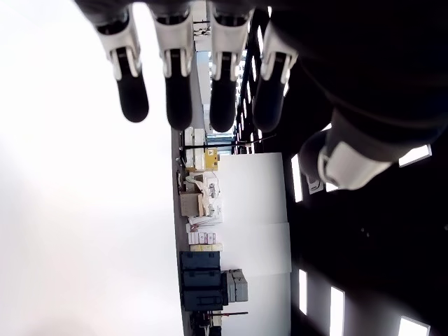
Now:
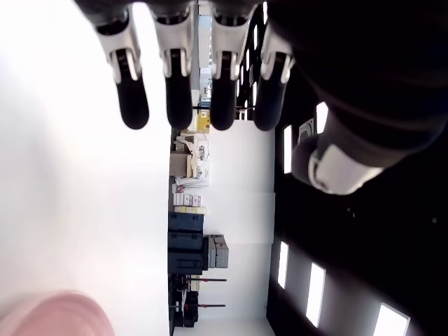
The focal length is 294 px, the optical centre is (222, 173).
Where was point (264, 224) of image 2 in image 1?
[281, 254]
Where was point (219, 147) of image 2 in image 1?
[229, 183]
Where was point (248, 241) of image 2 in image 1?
[267, 273]
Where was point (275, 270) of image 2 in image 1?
[296, 298]
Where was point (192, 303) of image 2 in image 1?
out of view
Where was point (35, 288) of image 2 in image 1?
out of view
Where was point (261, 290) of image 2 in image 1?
[284, 318]
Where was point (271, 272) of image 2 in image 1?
[292, 300]
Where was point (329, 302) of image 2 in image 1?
[350, 323]
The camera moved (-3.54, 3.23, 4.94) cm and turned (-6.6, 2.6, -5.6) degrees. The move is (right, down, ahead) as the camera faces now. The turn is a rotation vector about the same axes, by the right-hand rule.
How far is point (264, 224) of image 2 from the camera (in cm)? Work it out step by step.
Match in image 1: (281, 254)
Lens distortion: small
Corrected for the turn = (281, 254) rotated by (6.6, -2.6, 5.6) degrees = (260, 223)
Parallax in x = 260 - 264 = -4 px, too small to triangulate
Depth by eye: about 418.1 cm
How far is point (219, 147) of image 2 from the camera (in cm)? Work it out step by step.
Match in image 1: (229, 183)
Lens distortion: small
Corrected for the turn = (229, 183) rotated by (6.6, -2.6, 5.6) degrees = (216, 149)
Parallax in x = 216 - 219 = -3 px, too small to triangulate
Depth by eye: about 409.3 cm
